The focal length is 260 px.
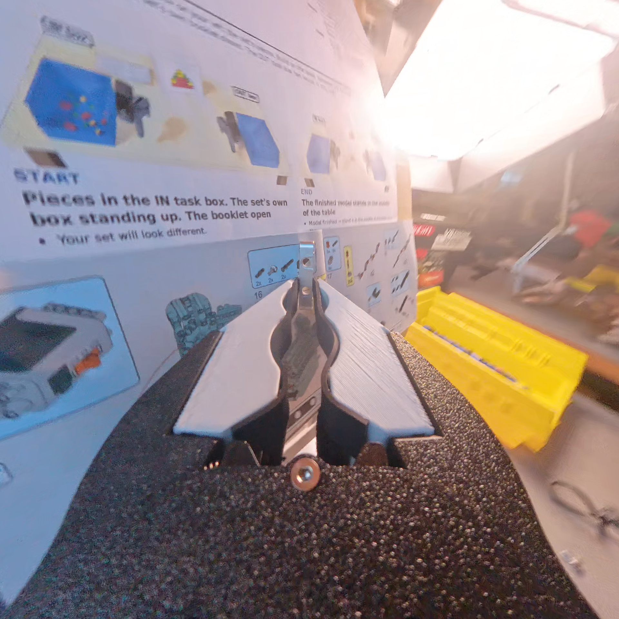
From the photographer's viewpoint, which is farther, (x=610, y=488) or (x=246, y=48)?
(x=610, y=488)

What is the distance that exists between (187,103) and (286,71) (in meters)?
0.08

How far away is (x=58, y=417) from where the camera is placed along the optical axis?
0.279 feet

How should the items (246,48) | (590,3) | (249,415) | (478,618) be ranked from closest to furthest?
(478,618) → (249,415) → (246,48) → (590,3)

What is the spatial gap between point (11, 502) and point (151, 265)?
8.2 centimetres

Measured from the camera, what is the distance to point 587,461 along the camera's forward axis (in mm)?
389

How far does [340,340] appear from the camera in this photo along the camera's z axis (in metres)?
0.09

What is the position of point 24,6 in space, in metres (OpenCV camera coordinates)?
(-0.092, -0.098, 0.084)

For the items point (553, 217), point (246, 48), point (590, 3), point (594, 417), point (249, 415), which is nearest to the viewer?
point (249, 415)

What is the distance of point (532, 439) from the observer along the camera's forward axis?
13.94 inches

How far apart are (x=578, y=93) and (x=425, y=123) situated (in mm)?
186

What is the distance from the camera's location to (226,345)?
90 mm

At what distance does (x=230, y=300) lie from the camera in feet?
0.42

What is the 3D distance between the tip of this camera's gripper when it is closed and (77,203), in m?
0.11

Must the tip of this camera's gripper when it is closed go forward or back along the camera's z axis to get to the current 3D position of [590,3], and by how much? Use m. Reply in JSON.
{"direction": "forward", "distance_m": 0.099}

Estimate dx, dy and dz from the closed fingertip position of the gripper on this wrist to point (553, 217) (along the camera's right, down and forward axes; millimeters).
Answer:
(854, -309, 757)

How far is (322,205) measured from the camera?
18.9 cm

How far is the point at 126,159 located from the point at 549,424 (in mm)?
488

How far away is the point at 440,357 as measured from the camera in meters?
0.43

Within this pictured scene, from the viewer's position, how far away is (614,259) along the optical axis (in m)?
0.76

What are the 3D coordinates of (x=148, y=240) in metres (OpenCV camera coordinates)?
(-0.070, -0.030, 0.112)

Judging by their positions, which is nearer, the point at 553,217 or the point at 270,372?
the point at 270,372

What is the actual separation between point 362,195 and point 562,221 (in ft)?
2.97

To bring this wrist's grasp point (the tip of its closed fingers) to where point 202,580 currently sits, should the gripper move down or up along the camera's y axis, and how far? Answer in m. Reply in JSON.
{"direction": "down", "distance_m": 0.056}

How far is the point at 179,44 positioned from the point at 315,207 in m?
0.10

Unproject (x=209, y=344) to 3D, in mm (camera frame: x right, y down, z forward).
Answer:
(-35, 12, 90)

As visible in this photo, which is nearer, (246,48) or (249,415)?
(249,415)
